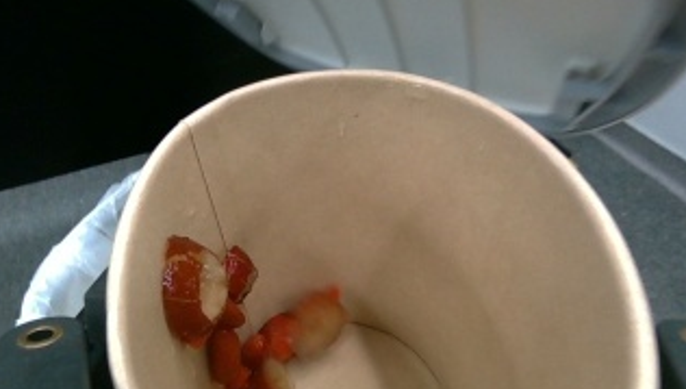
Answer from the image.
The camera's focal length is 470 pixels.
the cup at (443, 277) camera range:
13.0cm
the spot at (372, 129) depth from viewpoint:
11.0cm
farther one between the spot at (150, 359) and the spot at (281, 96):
the spot at (281, 96)
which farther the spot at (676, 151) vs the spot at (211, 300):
the spot at (676, 151)
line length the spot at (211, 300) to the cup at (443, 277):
6.8cm
